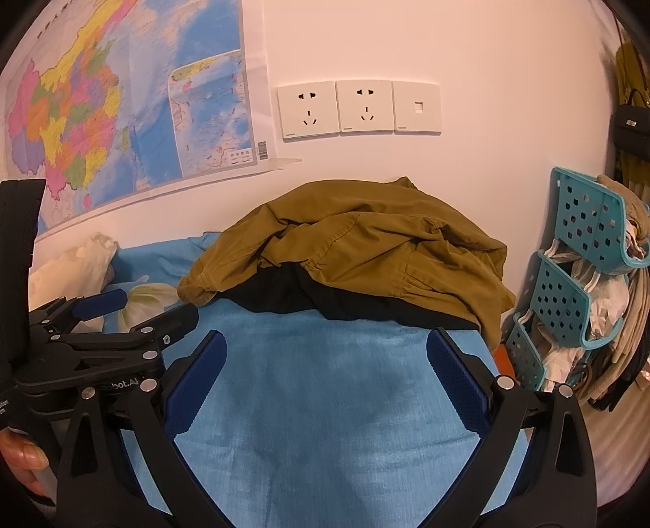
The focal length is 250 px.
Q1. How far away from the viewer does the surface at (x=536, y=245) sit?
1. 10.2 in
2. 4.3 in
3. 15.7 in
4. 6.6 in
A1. 3. 15.7 in

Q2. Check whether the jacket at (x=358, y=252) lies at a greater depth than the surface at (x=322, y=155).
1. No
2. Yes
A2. 1. No

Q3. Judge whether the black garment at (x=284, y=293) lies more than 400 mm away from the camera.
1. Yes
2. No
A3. 2. No

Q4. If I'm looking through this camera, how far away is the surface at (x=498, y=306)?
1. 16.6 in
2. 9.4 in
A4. 2. 9.4 in

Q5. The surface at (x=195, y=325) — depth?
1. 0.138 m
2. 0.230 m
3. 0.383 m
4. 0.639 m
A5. 1. 0.138 m

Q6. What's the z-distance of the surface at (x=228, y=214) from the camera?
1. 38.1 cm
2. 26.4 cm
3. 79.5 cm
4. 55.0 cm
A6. 1. 38.1 cm

